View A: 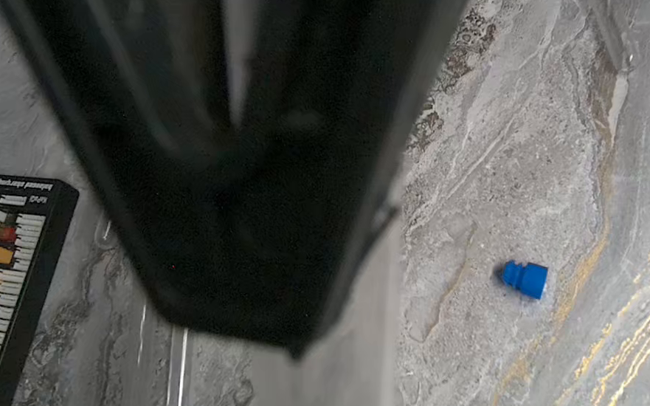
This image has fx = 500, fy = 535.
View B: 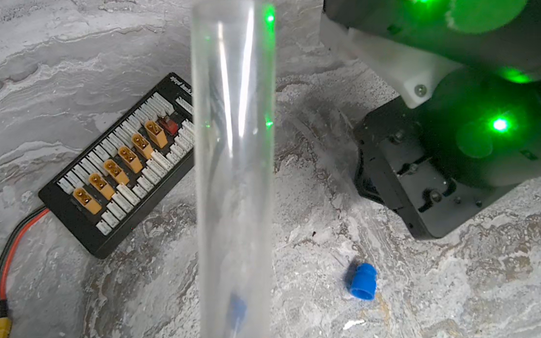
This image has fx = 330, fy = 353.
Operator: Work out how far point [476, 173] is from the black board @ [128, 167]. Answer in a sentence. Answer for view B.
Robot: distance from point [476, 173] to the black board @ [128, 167] is roughly 22.0 cm
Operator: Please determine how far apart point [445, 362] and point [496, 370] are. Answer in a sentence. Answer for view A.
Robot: The estimated distance from point [496, 370] to point [445, 362] is 2.5 cm.
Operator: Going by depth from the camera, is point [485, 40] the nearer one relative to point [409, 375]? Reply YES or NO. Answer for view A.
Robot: NO
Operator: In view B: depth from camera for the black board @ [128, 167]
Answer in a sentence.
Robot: The camera sees the black board @ [128, 167] at a depth of 24.3 cm.
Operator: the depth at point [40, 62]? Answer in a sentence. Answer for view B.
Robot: The distance from the camera to point [40, 62] comes out to 30.0 cm.
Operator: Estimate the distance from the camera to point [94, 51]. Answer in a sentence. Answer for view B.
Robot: Seen from the camera, point [94, 51] lies at a depth of 31.0 cm.
